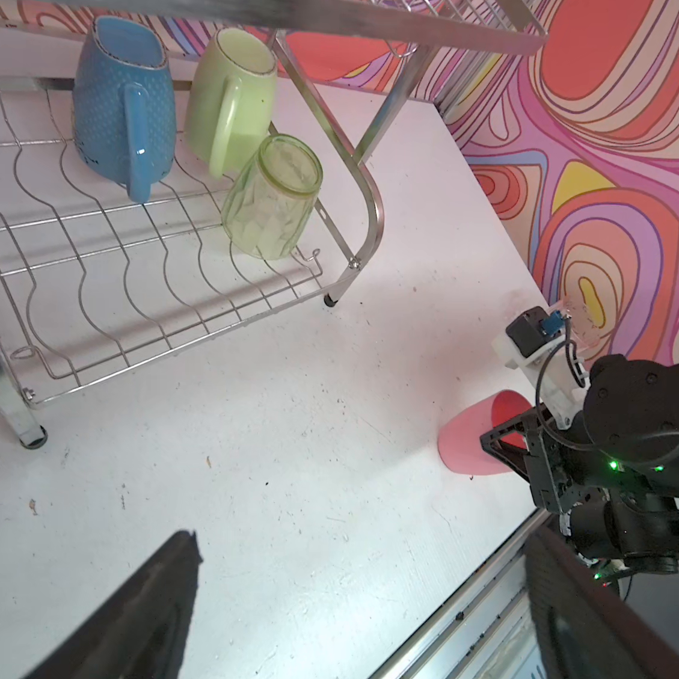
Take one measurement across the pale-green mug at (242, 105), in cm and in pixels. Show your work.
Physical span ≈ 7.8 cm
Opposite edges: (190, 97), (272, 110)
Span in pixels = √((272 − 190)² + (110 − 97)²) = 83 px
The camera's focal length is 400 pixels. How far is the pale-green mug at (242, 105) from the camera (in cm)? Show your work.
Distance = focal length × physical span ÷ span in pixels = 400 × 7.8 ÷ 83 = 37.6 cm
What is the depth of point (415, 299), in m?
0.588
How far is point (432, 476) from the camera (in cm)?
47.5
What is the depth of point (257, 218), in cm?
37.4
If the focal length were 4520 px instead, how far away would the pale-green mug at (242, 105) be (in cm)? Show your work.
Distance = focal length × physical span ÷ span in pixels = 4520 × 7.8 ÷ 83 = 424.8 cm
